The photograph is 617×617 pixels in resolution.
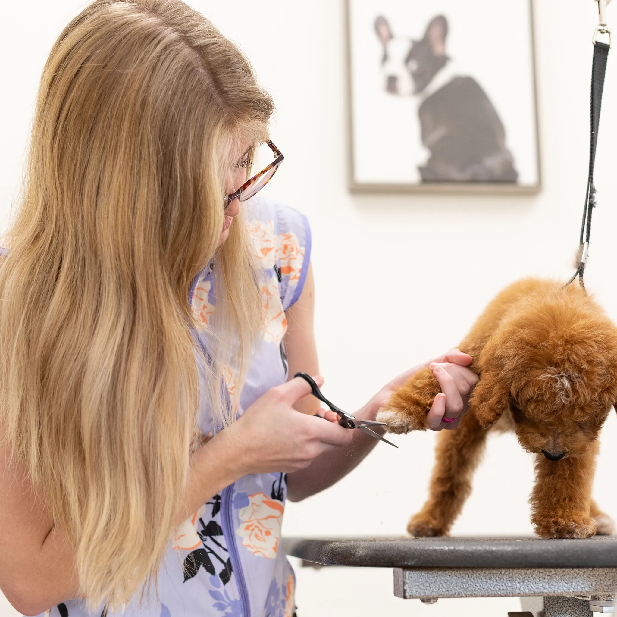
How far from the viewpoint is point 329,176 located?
1529mm

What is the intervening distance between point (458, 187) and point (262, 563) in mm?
1040

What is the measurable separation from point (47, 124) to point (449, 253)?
111 cm

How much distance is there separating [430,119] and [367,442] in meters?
0.89

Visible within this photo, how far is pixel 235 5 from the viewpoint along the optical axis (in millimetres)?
1502

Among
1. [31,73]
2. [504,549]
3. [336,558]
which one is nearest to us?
[504,549]

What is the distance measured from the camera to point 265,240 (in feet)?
3.16

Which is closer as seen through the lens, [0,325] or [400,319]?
[0,325]

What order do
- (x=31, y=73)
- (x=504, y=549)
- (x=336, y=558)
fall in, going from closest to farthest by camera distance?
(x=504, y=549) → (x=336, y=558) → (x=31, y=73)

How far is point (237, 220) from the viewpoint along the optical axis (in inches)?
35.4

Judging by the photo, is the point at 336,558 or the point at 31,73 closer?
the point at 336,558

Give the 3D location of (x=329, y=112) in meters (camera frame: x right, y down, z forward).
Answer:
(0.05, -0.48, 1.53)

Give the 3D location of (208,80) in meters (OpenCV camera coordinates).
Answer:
(-0.12, -0.26, 0.72)

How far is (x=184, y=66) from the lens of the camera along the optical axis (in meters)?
0.70

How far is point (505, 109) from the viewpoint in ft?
5.06

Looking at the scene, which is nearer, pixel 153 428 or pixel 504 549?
pixel 504 549

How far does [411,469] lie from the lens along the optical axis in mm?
1558

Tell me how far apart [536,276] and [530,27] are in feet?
3.02

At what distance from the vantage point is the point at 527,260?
1.62 metres

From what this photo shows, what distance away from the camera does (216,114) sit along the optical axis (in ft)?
2.36

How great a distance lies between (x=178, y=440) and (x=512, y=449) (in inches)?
44.4

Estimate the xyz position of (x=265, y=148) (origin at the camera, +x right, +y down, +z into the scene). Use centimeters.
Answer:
(-10, -37, 143)

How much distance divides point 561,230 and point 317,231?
64cm
